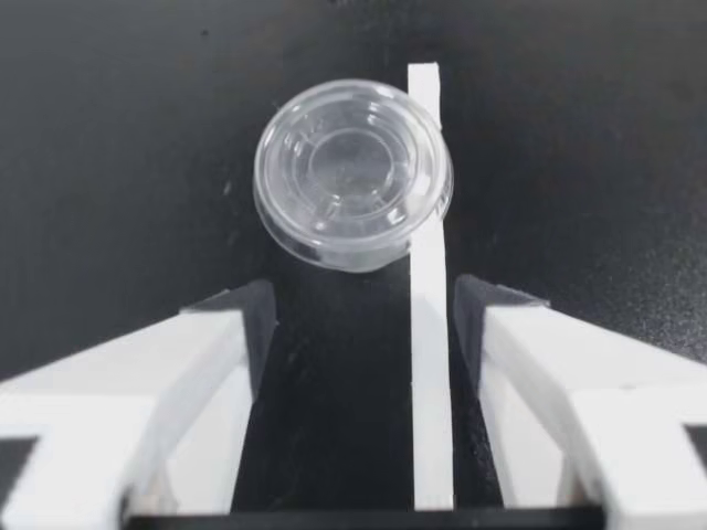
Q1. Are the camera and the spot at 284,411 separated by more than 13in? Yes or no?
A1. no

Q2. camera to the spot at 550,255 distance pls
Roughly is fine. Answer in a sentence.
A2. The spot at 550,255 has a depth from the camera of 0.18m.

